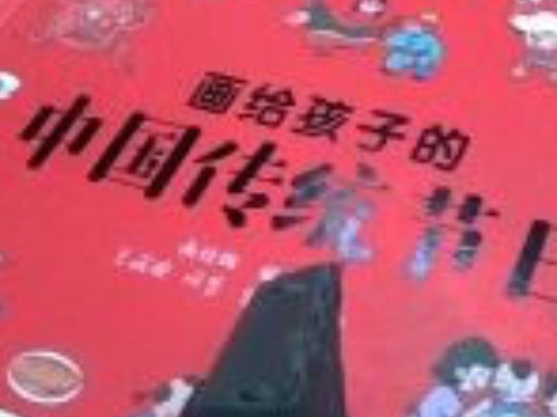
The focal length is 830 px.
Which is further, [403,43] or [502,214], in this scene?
[403,43]

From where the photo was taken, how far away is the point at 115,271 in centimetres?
14.3

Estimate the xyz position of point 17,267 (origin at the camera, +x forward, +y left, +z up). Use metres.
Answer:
(0.149, 0.043, -0.010)

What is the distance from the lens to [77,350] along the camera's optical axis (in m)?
0.135

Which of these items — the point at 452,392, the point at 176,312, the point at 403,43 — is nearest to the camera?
the point at 452,392

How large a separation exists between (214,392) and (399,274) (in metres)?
0.063

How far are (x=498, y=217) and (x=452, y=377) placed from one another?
2.9cm

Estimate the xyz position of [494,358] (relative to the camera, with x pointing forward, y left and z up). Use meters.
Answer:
(0.116, -0.031, -0.022)

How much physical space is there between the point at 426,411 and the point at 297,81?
7.1 cm

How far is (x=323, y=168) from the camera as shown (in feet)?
0.474

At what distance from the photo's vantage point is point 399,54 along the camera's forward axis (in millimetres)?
156

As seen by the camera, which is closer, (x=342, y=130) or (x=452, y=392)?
(x=452, y=392)

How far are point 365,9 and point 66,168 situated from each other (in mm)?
64

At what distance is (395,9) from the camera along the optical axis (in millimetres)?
164

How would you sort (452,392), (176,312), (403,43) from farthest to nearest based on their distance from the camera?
1. (403,43)
2. (176,312)
3. (452,392)

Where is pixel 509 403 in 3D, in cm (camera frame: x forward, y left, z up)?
(11.1, -3.3, -2.7)

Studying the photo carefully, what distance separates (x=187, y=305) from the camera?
13.5cm

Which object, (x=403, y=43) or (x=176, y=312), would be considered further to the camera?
(x=403, y=43)

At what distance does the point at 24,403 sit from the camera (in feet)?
0.432

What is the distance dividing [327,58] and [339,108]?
0.013 m

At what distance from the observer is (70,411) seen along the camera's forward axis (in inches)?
5.08

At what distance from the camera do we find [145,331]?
0.439 ft
